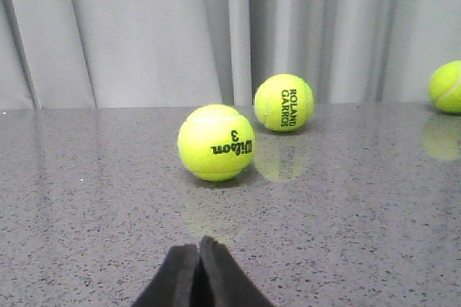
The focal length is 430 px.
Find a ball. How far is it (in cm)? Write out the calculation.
Location: (217, 136)
Edges: (216, 104), (216, 181)
Size in the image = 181 - 104 = 77 px
Physical size ≈ 6.6 cm
Distance from the camera = focal length × physical size / size in the image = 430 × 6.6 / 77 = 36.9 cm
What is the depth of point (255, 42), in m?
0.626
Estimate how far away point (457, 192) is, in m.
0.345
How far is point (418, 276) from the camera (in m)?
0.249
